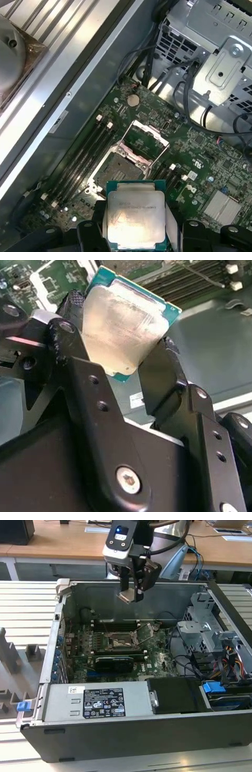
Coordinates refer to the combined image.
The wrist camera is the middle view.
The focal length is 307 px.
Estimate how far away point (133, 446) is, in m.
0.071
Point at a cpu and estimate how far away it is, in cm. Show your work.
Pixel: (123, 326)
Endpoints: (85, 294), (152, 348)
Span in the image = sqrt((152 - 85)^2 + (348 - 294)^2) = 86 px
Physical span: about 4.0 cm
Distance from the camera = focal length * physical span / span in the image = 307 * 4.0 / 86 = 14.3 cm
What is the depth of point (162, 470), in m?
0.076
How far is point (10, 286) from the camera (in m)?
0.329
